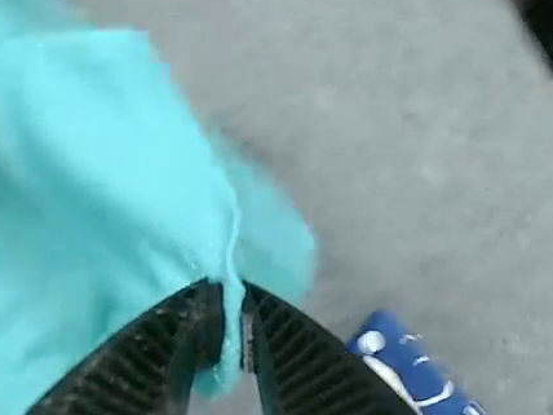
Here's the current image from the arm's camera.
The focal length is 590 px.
Please estimate how far the point at [222, 67] lies from the point at [365, 321]. Answer in cm. Roughly is fine. Answer in JSON.
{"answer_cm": 16}

Estimate the true distance between the point at [308, 404] and the point at [545, 309]. Answer in cm. Roughly is fine. Answer in JSON.
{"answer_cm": 32}

what depth is the point at [295, 343] at
Answer in cm. Roughly is fine. Answer in JSON.
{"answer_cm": 11}

